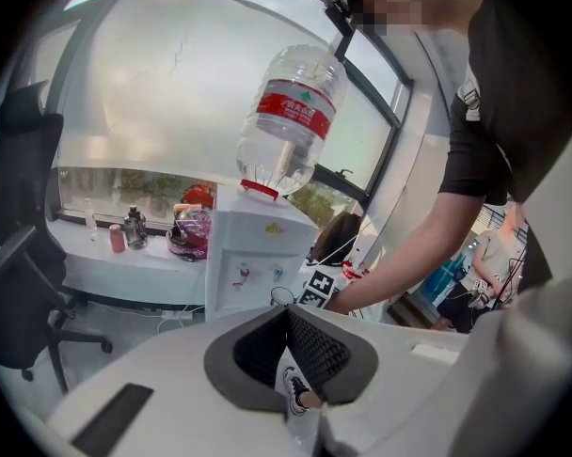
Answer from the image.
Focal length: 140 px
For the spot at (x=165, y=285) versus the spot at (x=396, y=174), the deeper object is the spot at (x=396, y=174).
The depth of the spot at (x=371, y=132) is 100.1 cm.
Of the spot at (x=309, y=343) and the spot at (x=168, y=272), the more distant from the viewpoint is the spot at (x=168, y=272).
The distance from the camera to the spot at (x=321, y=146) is 36.4 cm.
